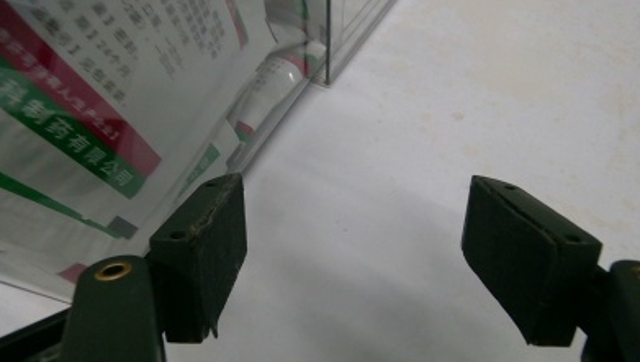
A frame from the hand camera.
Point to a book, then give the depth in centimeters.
No book in view, so I can't say.
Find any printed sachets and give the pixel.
(x=79, y=113)
